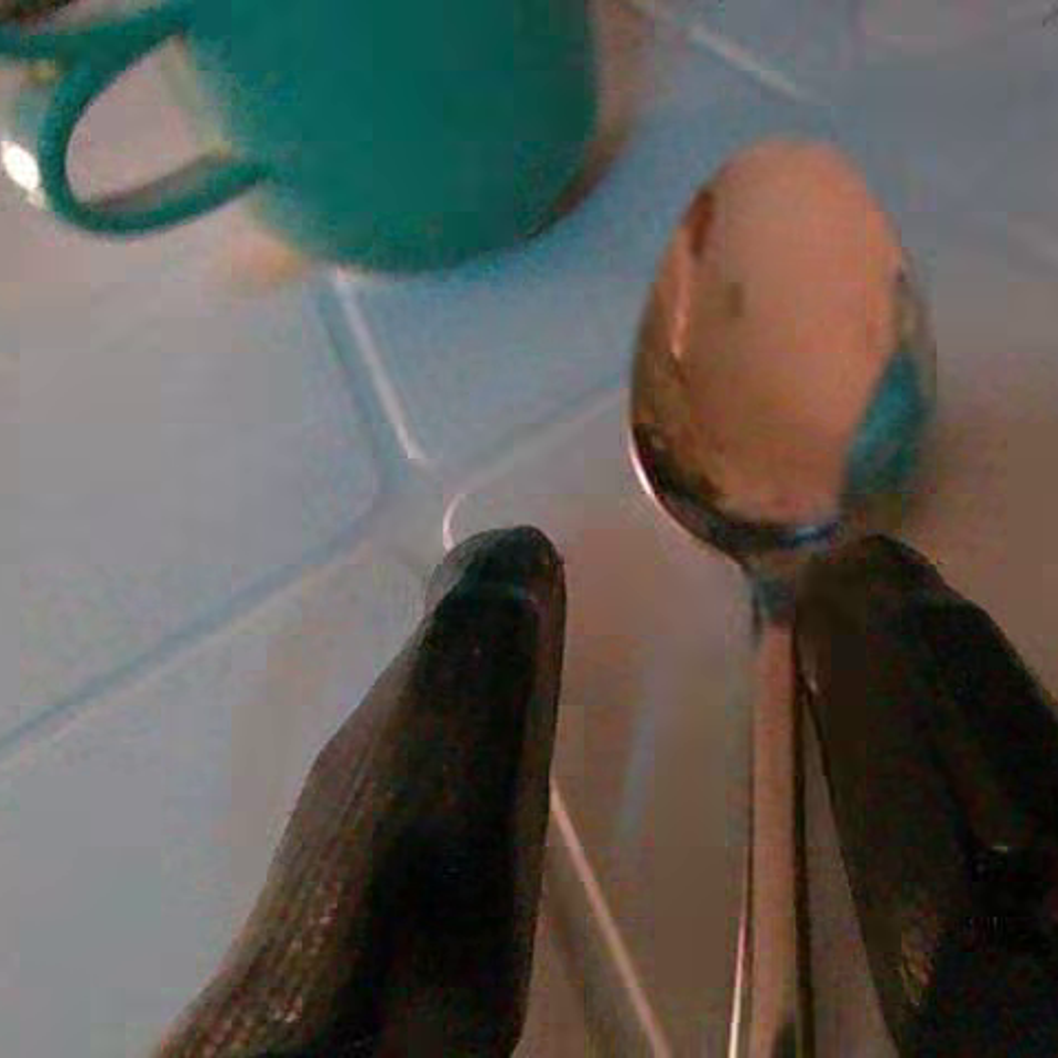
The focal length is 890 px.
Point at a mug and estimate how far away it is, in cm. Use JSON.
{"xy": [395, 133], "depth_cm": 13.5}
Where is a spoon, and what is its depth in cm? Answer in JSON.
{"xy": [783, 358], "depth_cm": 11.1}
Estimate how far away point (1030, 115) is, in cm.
15.9
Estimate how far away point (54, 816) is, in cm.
10.6
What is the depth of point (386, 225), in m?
0.148
